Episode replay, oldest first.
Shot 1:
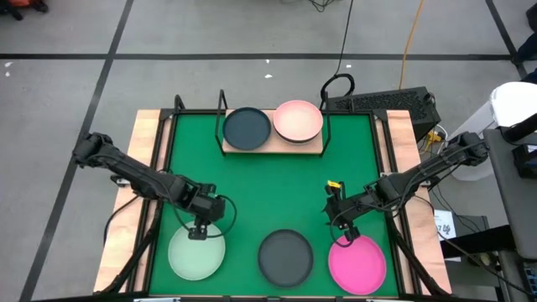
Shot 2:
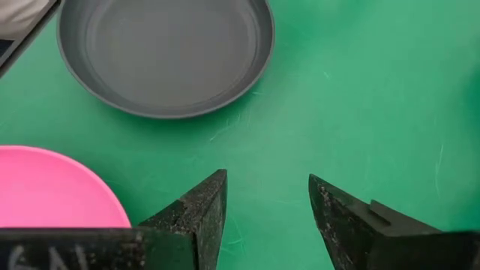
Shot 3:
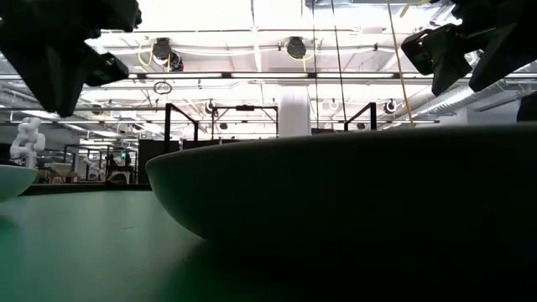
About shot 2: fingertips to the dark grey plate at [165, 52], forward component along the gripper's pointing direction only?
5.9 inches

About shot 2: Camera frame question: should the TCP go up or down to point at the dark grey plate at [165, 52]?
Up

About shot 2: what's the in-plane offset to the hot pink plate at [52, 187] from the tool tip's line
Left 6.1 inches, then down 1.8 inches

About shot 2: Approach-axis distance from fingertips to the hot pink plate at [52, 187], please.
2.4 inches

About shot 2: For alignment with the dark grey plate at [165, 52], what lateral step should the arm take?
Left 3.3 inches

